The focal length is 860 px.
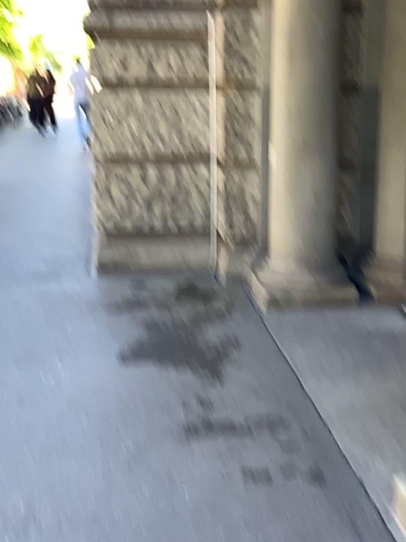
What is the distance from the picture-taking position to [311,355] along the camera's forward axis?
4332 mm

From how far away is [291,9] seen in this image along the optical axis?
190 inches

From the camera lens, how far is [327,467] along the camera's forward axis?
309cm

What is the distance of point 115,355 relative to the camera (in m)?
4.37

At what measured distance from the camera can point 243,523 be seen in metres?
2.72

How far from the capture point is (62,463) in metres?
3.20

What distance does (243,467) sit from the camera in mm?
3117
